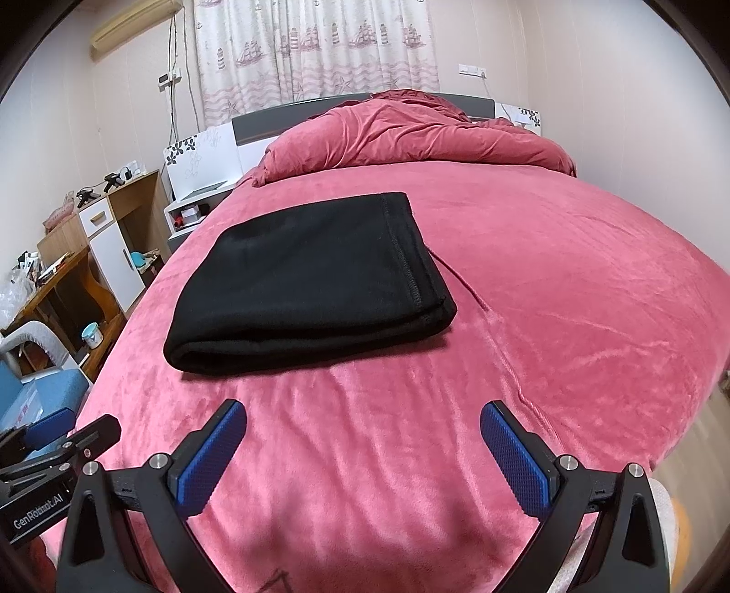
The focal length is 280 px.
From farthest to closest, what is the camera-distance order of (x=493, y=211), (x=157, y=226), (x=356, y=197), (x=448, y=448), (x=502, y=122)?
(x=157, y=226) > (x=502, y=122) > (x=493, y=211) > (x=356, y=197) > (x=448, y=448)

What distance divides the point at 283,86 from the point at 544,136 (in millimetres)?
2071

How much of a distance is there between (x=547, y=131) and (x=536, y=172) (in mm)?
1383

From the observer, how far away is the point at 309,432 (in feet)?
0.70

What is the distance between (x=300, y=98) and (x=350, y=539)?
2032 millimetres

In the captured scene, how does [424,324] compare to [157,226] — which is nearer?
[424,324]

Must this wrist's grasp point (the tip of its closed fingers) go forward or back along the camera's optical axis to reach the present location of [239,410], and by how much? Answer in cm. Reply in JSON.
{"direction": "back", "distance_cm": 2.6}

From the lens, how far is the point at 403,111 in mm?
1087

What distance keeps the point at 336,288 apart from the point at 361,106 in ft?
4.28

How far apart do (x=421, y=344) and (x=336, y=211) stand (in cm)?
19.2

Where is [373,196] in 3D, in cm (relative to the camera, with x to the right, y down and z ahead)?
(1.5, -16.0, 34.1)

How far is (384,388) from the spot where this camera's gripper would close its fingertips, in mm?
113

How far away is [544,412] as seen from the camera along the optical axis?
0.628 ft

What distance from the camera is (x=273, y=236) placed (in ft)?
1.04

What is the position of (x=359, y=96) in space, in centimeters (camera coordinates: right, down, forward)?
(-2.0, -143.0, 137.5)

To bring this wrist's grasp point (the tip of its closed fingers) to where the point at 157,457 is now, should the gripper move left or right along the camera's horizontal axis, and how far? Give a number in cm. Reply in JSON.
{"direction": "left", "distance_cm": 6.5}

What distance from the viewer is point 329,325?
0.23 m

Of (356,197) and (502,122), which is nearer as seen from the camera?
(356,197)

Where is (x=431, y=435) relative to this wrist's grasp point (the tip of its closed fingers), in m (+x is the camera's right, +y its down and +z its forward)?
(0.052, 0.054, 0.070)

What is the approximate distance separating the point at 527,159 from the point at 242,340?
4.610ft

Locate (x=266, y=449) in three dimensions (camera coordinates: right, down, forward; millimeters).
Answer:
(-78, 106, 201)

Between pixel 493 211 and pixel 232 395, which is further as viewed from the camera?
pixel 493 211

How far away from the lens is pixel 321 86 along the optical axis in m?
1.34

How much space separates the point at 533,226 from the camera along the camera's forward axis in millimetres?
452

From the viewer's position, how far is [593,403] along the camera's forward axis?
18.3 centimetres

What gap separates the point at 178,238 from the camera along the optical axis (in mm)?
1442

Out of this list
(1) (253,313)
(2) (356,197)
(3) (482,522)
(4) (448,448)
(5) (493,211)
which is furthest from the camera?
(5) (493,211)
